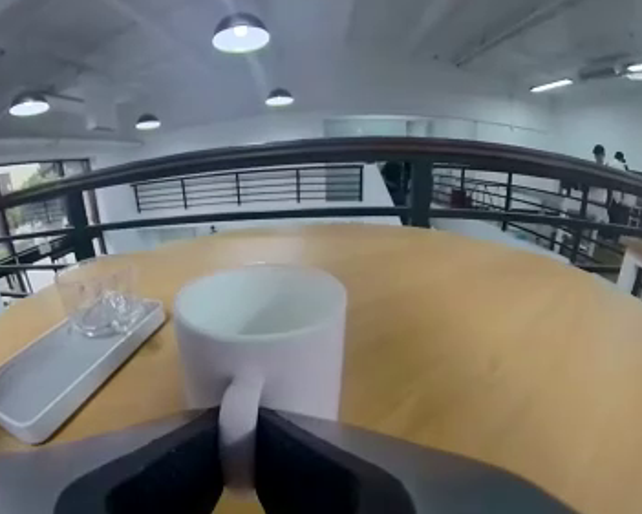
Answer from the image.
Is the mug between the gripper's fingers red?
No, it's white.
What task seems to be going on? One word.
Grasping
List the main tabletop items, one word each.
Mug, glass, tray
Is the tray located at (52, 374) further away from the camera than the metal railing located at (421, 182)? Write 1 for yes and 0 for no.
0
